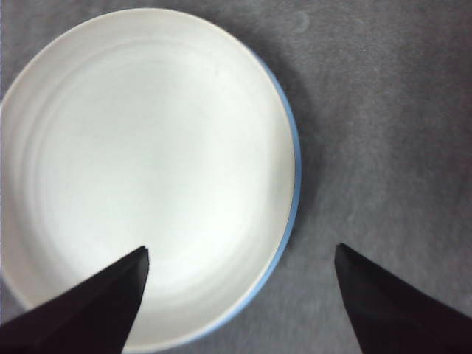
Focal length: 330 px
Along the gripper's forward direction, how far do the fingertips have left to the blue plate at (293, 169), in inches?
2.8in
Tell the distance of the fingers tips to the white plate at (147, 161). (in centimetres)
13.5cm
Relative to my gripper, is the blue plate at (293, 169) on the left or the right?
right
